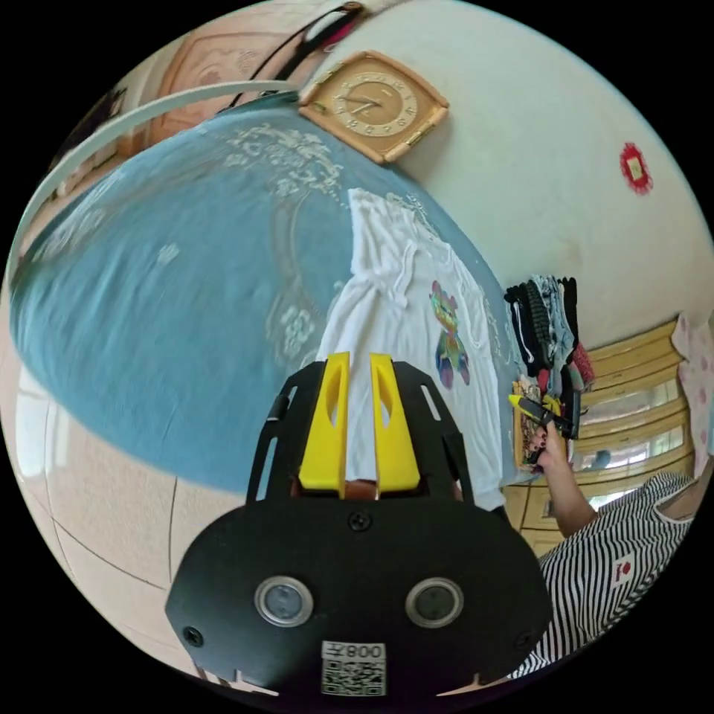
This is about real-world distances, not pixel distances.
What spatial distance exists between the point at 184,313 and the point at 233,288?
2.53 inches

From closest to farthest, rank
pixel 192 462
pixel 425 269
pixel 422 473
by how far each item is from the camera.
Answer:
pixel 422 473 < pixel 192 462 < pixel 425 269

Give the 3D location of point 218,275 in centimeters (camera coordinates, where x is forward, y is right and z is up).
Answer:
(19.9, -16.3, 10.1)

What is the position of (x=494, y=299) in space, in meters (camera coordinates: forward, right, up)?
(0.834, 0.633, 0.296)

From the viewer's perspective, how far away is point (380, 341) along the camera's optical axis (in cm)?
31.7

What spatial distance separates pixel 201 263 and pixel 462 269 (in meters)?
0.739

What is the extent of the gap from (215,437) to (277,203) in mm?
344

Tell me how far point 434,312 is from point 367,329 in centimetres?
22.5

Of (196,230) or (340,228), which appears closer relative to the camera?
(196,230)

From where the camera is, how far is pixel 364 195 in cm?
39.8

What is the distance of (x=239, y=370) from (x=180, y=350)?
67 mm

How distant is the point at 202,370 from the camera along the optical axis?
0.564ft

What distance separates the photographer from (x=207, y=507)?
0.140 m

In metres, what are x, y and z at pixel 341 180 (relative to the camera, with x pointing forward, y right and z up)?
(0.383, -0.040, 0.431)

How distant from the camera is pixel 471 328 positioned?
561 millimetres

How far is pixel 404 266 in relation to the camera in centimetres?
41.9

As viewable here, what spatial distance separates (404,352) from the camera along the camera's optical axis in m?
0.347

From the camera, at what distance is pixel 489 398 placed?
1.766 feet

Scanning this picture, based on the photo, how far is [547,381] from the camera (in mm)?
1039

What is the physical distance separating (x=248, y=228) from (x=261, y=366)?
0.196 metres

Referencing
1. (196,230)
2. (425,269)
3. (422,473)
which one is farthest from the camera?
(425,269)

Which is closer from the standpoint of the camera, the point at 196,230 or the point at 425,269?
the point at 196,230

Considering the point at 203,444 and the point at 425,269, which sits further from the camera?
the point at 425,269
